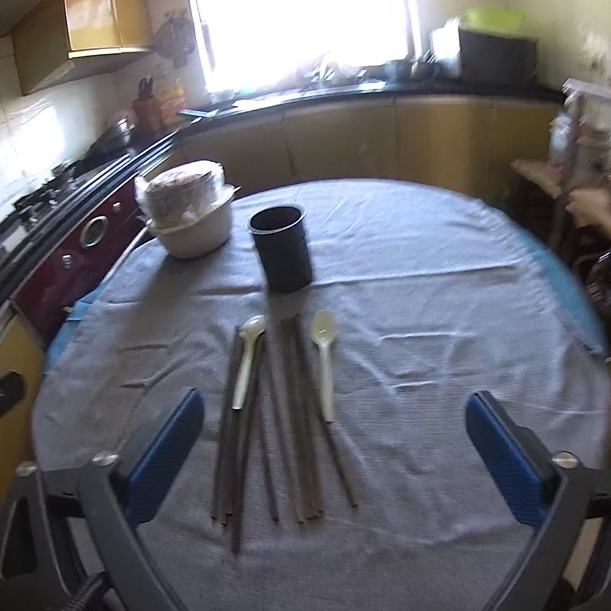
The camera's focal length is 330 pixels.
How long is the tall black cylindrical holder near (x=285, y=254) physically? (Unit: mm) 128 mm
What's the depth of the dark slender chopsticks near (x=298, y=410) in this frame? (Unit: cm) 31.8 cm
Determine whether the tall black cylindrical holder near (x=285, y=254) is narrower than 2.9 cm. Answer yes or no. No
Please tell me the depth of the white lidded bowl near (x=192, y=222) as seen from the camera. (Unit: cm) 51.0 cm
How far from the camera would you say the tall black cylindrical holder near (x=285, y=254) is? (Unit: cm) 42.4 cm
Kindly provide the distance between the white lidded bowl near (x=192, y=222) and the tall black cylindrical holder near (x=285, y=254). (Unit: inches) 8.3 in
